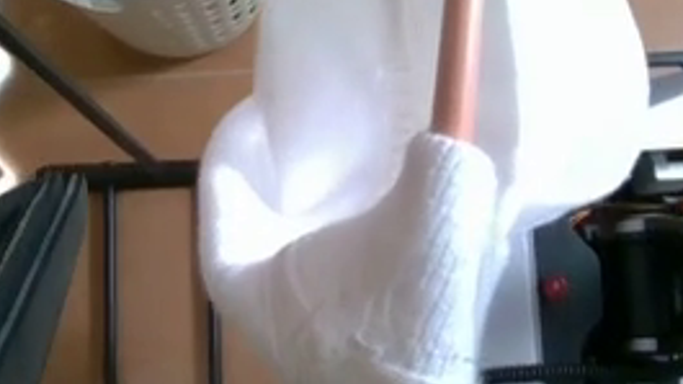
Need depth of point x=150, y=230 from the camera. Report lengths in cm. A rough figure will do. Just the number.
133

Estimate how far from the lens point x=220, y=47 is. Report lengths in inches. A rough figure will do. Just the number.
54

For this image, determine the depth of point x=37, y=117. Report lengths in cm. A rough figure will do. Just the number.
139

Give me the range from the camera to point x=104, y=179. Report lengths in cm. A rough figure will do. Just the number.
132

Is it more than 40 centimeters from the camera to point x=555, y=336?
Yes.

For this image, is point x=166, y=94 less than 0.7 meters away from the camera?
No.

